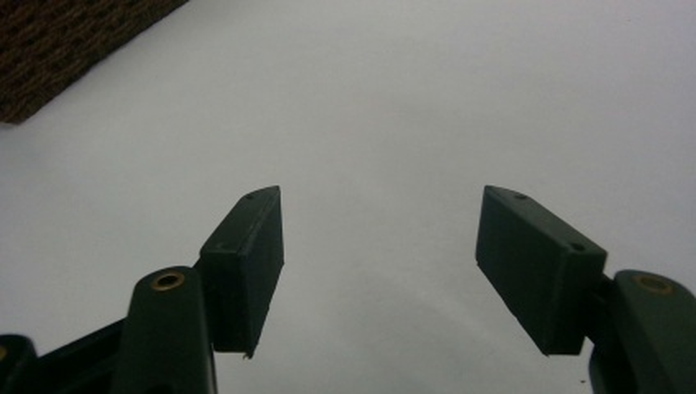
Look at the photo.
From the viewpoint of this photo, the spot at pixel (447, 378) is 5.8 inches away.
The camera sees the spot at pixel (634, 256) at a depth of 6.2 inches.
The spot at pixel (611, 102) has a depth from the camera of 7.7 inches.
